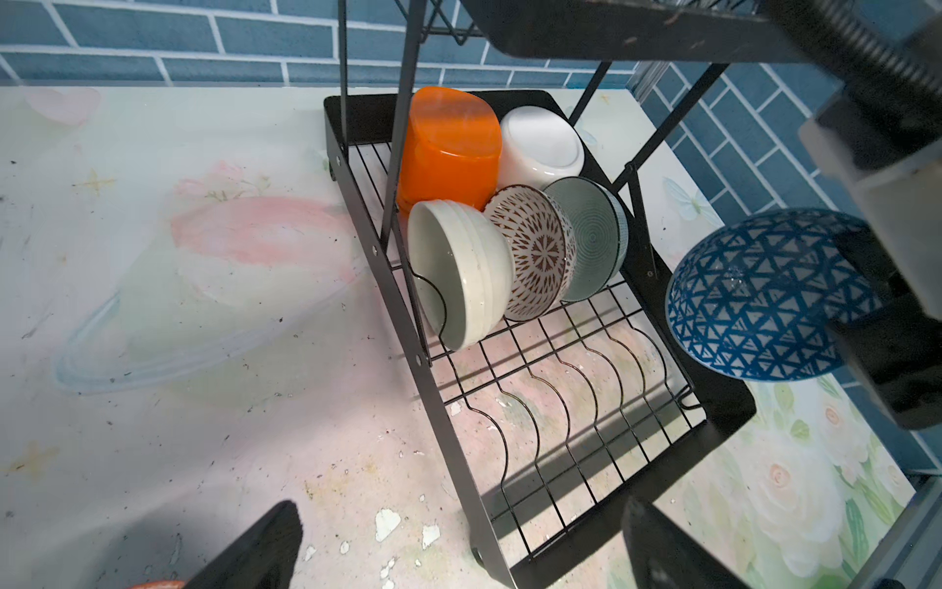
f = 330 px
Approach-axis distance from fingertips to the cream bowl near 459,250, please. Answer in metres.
Something like 0.149 m.
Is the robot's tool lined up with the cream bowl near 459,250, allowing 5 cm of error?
Yes
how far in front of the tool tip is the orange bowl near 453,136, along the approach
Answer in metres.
Something like 0.251 m.
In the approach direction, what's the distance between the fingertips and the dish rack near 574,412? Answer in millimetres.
Estimated 188 mm.
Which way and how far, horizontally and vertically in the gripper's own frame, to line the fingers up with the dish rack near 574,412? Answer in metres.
Go 0.112 m to the right and 0.139 m down.
